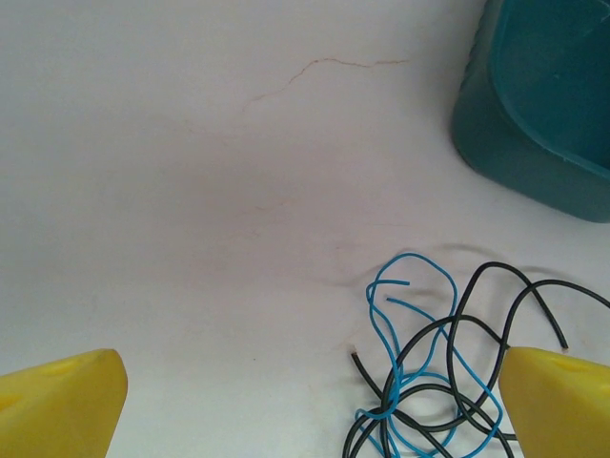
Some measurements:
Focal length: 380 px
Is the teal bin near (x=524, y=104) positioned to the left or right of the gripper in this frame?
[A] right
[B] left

[A]

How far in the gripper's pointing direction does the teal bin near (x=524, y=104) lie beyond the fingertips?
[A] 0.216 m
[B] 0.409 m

[A]

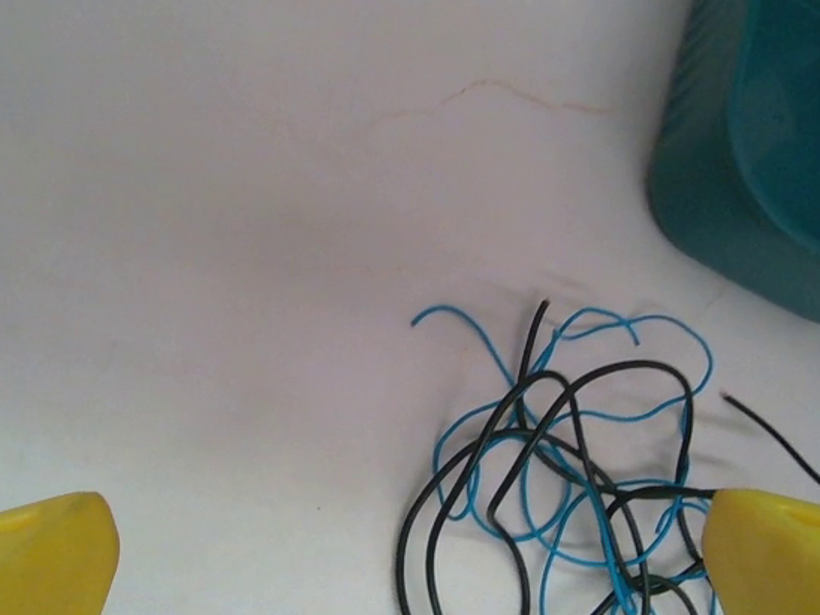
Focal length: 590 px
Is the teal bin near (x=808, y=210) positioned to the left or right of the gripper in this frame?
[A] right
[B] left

[A]

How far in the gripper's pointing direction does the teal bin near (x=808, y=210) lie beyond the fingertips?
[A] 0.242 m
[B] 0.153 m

[A]

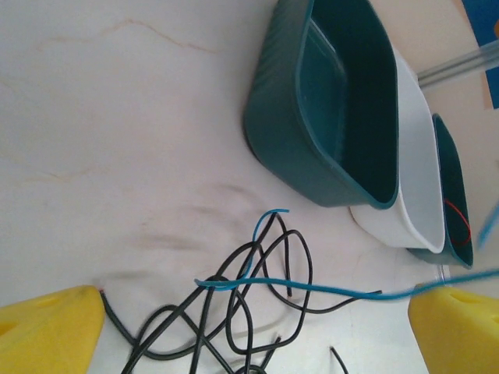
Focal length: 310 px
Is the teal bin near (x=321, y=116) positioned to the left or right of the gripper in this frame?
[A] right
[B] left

[A]

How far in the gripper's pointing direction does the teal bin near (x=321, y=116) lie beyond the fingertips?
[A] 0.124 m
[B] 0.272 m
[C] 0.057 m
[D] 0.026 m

[B]

